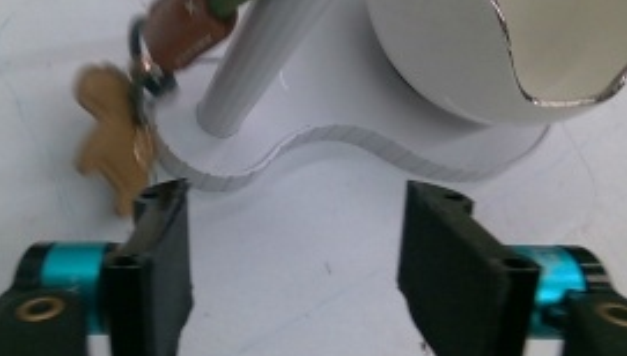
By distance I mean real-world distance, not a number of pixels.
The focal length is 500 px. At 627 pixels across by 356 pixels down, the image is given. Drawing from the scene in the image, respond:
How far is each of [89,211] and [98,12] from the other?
0.09m

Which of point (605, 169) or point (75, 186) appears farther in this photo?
point (605, 169)

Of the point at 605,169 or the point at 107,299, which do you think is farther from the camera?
the point at 605,169

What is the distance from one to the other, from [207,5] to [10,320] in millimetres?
106

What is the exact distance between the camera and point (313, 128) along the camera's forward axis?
0.23m

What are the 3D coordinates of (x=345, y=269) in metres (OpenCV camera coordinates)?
(0.014, 0.042, 0.232)

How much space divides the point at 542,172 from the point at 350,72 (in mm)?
136

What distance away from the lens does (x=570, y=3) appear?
27.4 centimetres

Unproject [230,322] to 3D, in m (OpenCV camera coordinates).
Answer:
(-0.034, 0.059, 0.200)

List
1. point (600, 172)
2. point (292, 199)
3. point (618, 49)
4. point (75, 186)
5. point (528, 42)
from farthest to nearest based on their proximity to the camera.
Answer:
point (600, 172)
point (528, 42)
point (618, 49)
point (292, 199)
point (75, 186)

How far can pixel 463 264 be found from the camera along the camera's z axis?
85 mm

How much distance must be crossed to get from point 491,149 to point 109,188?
0.19m

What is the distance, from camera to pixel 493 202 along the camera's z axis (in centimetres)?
28.5

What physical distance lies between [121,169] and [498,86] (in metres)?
0.15

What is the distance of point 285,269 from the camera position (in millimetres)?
219

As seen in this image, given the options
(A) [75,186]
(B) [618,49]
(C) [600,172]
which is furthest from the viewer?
(C) [600,172]

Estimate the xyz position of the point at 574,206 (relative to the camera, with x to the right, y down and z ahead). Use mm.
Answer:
(150, 17, 312)

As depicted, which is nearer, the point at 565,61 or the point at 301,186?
the point at 301,186

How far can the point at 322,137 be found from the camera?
24.7 centimetres

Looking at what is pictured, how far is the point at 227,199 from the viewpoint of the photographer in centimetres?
21.8

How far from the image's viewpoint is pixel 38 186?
0.605ft

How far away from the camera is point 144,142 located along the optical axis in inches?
7.57

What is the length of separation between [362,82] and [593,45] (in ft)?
0.37
